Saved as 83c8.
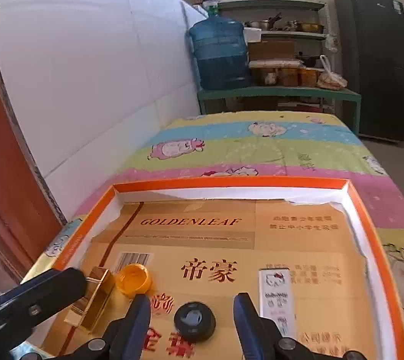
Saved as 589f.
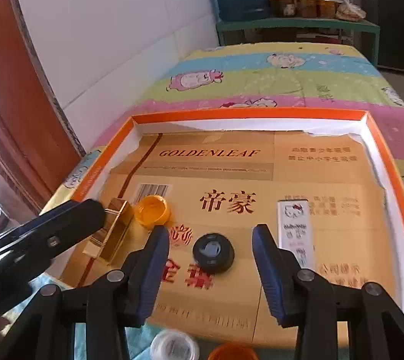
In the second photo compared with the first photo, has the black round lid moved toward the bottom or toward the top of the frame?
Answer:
Toward the top.
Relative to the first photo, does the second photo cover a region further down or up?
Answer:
Down.
